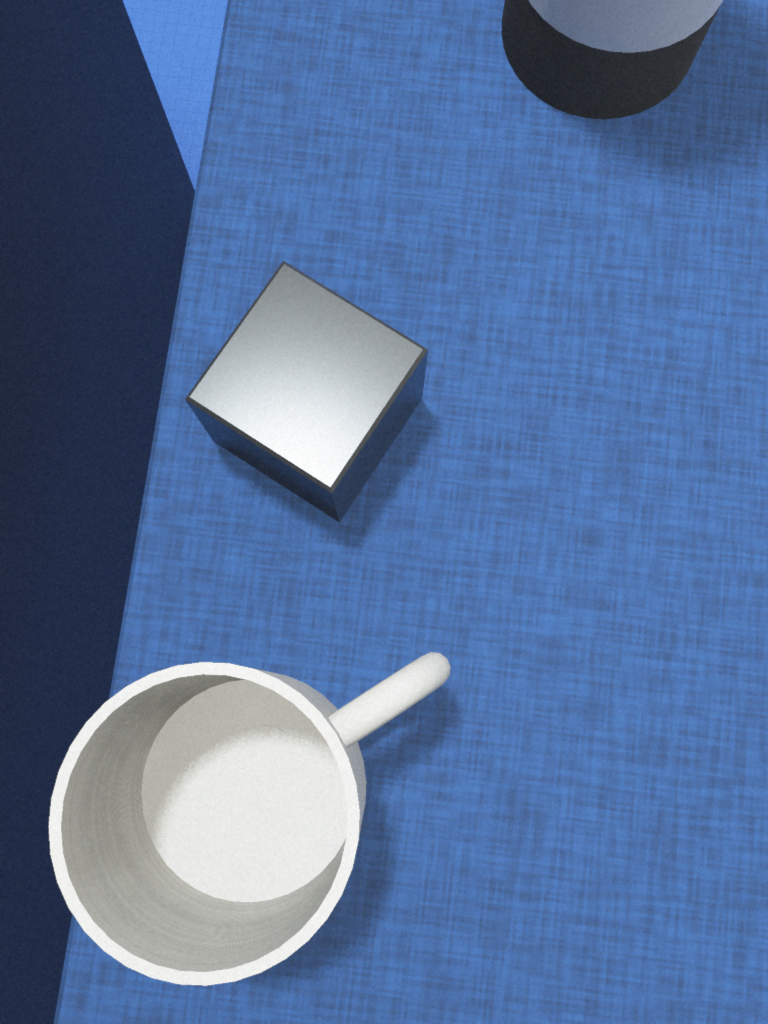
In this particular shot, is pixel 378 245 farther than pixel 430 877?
Yes

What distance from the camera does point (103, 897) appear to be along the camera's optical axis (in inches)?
10.20

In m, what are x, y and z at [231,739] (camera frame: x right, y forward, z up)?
(-0.051, 0.332, -0.076)

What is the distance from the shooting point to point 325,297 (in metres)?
0.308

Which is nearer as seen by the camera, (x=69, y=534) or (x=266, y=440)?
(x=266, y=440)

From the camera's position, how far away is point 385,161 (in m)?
0.375

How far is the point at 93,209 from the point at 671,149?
0.713m

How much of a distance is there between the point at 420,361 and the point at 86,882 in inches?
6.85

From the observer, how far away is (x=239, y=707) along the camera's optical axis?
0.334 metres

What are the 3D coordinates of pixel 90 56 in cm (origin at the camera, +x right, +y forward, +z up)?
(-26.6, 89.9, 41.3)

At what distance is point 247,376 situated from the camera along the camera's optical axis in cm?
30.3

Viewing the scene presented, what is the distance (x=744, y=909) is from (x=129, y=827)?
0.201 meters

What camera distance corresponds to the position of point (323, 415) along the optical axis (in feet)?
0.987

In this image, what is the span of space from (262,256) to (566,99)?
0.420 ft

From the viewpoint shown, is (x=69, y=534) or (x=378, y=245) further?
(x=69, y=534)

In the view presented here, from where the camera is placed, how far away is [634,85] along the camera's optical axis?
0.358 metres

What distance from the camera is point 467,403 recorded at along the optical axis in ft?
1.173
